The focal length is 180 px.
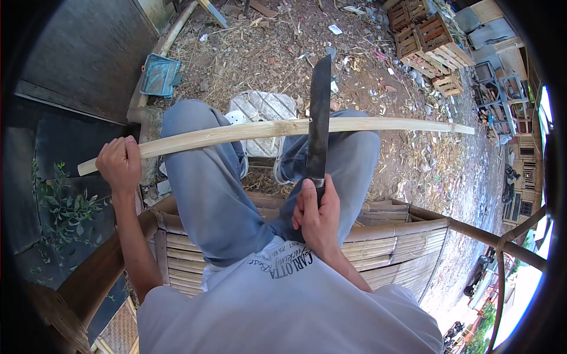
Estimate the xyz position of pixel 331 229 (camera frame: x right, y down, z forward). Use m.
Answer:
(0.072, 0.079, 0.246)

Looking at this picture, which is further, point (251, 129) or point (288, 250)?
point (288, 250)

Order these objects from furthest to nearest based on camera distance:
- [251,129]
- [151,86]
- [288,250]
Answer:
[151,86], [288,250], [251,129]

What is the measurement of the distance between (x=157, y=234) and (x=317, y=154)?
0.51 m

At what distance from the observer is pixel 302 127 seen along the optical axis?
254 millimetres

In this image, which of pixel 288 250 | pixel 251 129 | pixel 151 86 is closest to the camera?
pixel 251 129

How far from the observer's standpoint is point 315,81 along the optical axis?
0.23 meters

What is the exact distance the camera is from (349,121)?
0.27 meters

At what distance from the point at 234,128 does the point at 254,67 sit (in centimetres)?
111.8

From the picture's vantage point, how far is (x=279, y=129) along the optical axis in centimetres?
24.7

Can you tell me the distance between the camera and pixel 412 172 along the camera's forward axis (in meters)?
1.37

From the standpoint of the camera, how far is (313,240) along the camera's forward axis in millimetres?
245

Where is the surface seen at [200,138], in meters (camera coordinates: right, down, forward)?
(-0.109, -0.049, 0.226)

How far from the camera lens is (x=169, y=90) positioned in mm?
995

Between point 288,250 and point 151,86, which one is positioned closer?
point 288,250

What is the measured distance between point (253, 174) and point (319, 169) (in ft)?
2.91

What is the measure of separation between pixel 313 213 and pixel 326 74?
20.1 centimetres

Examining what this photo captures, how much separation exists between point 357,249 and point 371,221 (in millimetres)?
521

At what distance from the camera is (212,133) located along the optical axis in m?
0.23

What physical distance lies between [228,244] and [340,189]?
23.1 centimetres

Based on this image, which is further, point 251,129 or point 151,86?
point 151,86

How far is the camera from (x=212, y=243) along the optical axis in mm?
290

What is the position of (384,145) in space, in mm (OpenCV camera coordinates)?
(853, -242, 1317)
